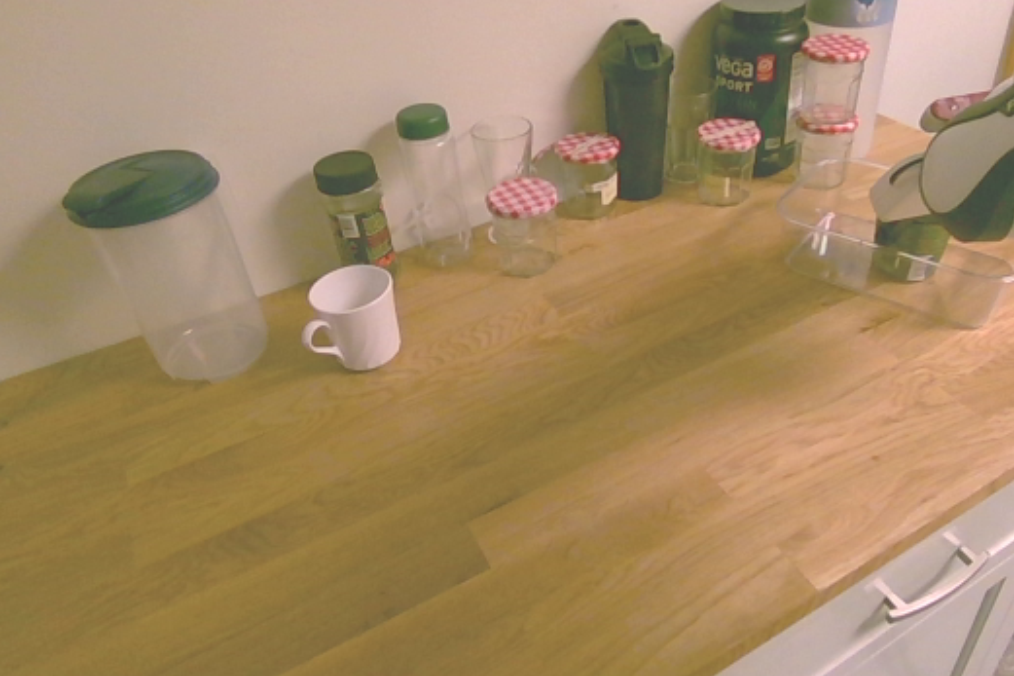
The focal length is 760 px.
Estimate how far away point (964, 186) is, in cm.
54.2
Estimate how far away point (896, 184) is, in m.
0.706
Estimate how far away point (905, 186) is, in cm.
69.5
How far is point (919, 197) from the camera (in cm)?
70.6
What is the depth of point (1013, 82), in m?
0.620
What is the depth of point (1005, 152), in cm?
51.2
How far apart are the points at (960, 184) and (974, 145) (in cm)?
2.8
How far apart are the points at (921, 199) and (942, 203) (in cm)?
15.8
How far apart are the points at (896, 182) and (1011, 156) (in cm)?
19.4
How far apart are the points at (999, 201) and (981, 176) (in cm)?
2.1
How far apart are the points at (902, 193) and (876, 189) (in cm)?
3.6
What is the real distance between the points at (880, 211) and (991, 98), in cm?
13.4
